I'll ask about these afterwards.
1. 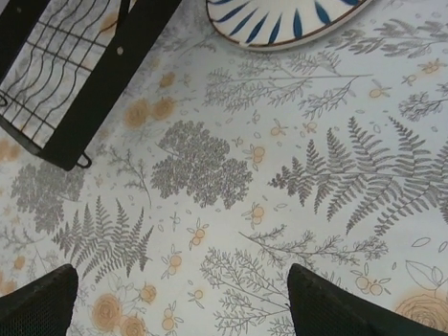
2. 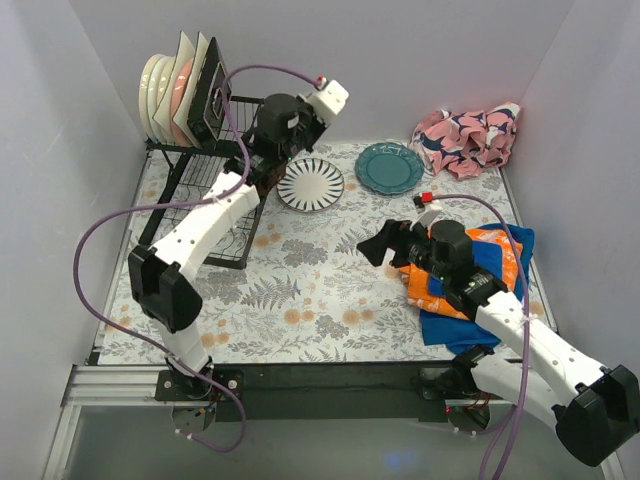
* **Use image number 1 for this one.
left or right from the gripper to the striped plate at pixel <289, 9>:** Right
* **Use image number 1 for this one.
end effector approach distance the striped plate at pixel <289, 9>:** 13 inches
